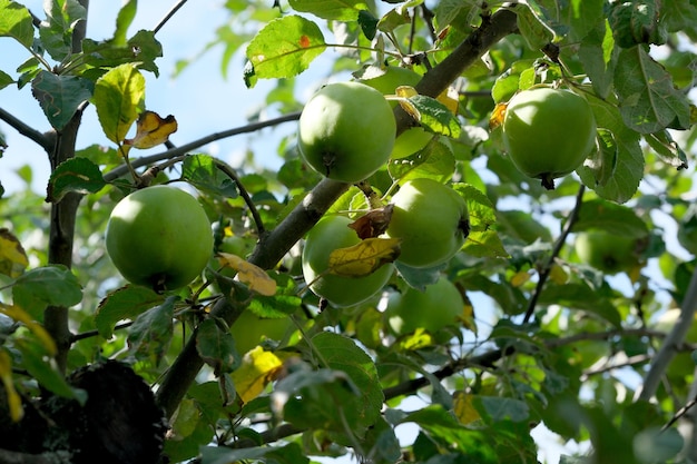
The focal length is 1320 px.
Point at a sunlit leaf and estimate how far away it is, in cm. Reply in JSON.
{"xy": [648, 94], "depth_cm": 86.7}
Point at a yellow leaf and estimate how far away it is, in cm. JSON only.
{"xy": [363, 257], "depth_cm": 82.5}
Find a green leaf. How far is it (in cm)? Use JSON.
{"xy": [624, 156], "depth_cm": 93.9}
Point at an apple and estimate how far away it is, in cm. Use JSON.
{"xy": [159, 237], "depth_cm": 81.3}
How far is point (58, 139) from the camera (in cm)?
94.2
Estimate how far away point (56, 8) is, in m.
0.966
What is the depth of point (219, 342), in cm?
80.6
